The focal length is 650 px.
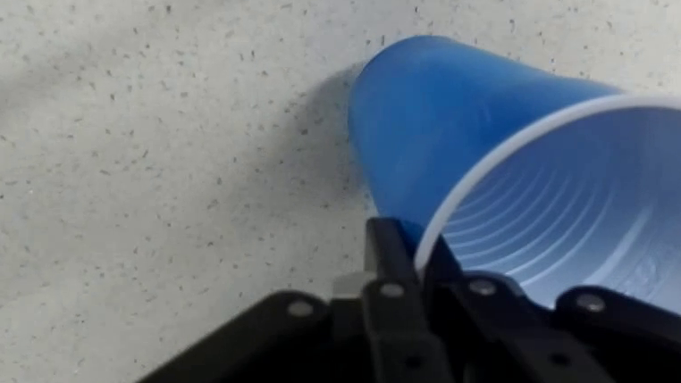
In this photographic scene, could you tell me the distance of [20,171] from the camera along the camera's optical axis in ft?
0.889

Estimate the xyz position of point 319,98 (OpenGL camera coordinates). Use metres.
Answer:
(-0.010, 0.041, -0.290)

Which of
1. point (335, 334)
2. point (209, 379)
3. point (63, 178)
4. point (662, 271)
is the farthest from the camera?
point (63, 178)

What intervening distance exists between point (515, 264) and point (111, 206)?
17.7cm

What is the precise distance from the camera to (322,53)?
280 millimetres

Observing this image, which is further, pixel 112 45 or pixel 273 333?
pixel 112 45

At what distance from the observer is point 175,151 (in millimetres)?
285

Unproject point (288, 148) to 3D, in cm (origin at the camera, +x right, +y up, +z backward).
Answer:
(-2.4, 2.0, -29.9)

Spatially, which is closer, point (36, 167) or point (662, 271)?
point (662, 271)

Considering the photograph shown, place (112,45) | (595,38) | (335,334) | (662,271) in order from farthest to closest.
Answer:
(595,38) > (112,45) > (662,271) > (335,334)

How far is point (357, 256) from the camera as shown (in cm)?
34.1

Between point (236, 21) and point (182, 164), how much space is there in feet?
0.226

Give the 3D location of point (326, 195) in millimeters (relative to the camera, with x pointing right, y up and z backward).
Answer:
(-7, -2, -317)

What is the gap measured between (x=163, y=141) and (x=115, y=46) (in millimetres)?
46

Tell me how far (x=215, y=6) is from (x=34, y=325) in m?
0.182

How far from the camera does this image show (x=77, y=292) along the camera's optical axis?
309 millimetres

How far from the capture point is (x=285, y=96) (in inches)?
11.24

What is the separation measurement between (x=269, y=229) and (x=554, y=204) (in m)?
0.145

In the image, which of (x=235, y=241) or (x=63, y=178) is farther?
(x=235, y=241)

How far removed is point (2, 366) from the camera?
1.049 ft

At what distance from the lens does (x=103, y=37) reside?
252 mm

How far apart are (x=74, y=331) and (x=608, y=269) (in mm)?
250

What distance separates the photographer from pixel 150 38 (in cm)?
25.7
